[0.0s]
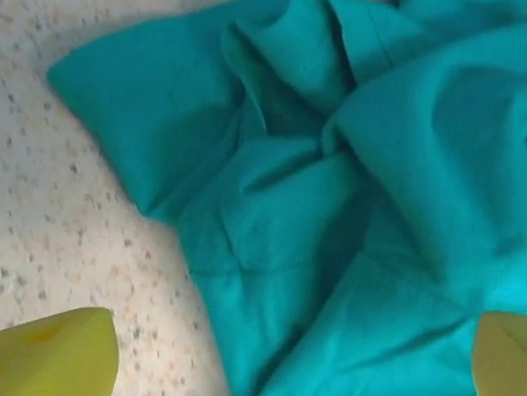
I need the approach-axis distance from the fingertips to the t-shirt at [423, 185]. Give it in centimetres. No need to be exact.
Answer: 8 cm.
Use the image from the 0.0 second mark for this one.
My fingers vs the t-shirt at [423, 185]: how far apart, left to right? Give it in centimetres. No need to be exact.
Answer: Right 4 cm.
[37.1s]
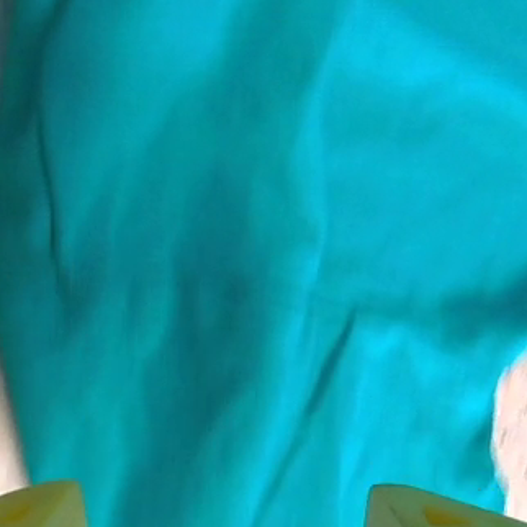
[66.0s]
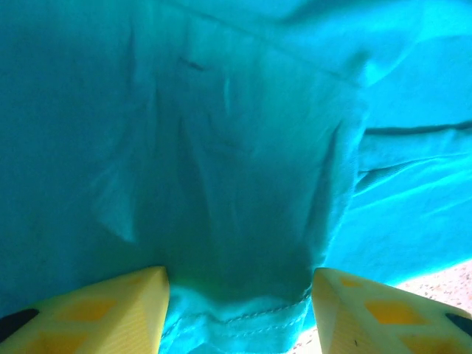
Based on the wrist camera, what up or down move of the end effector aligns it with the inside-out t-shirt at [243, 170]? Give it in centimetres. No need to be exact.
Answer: Up 3 cm.
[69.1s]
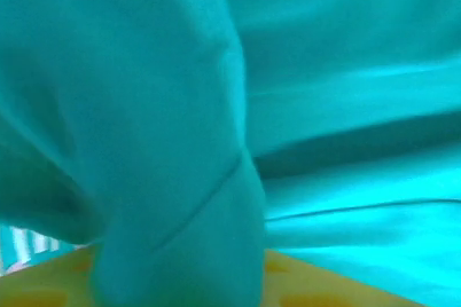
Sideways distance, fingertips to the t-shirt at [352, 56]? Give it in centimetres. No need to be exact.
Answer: Right 6 cm.
